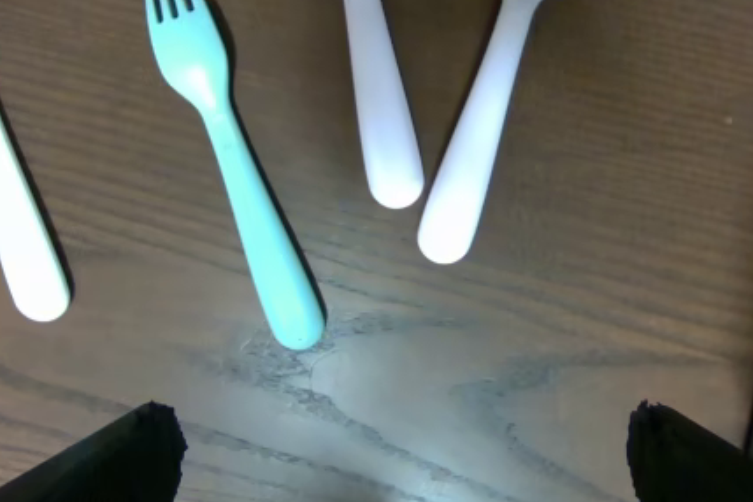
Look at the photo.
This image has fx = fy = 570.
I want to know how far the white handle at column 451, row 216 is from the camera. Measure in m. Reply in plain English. From the lens, the white handle at column 451, row 216 is about 0.227 m away.
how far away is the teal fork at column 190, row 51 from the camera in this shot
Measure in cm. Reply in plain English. From the lens, the teal fork at column 190, row 51 is about 21.2 cm away.
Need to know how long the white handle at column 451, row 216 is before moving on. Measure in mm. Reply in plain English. Taking its longest dimension, the white handle at column 451, row 216 measures about 104 mm.
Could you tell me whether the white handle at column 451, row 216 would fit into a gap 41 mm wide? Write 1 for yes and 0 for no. 1
